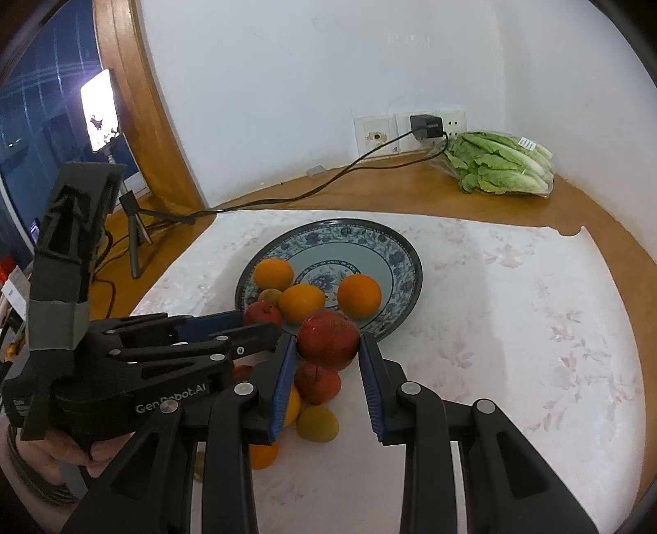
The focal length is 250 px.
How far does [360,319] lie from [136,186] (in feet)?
1.99

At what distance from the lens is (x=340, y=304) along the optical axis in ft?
0.64

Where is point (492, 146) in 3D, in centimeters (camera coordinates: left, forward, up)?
(-25.8, 30.4, 20.5)

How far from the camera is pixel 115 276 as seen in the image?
1.243 ft

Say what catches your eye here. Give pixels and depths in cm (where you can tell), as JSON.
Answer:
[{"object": "tripod", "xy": [101, 109]}, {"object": "blue patterned plate", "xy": [407, 263], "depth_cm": 22.8}]

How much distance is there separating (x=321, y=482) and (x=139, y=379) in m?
0.12

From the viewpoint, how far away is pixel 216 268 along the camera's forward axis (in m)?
0.30

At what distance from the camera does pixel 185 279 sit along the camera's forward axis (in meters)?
0.30

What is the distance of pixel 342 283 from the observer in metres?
0.20

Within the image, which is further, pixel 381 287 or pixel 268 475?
pixel 381 287

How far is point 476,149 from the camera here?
331 mm

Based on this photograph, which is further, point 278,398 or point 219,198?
point 219,198

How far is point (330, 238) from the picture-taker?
0.938 ft

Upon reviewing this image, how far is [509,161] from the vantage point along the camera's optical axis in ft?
0.98

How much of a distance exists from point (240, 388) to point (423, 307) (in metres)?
0.17

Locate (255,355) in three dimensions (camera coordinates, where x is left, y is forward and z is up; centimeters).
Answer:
(6.1, 18.8, -6.4)

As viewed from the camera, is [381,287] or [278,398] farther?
[381,287]

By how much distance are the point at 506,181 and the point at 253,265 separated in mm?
378
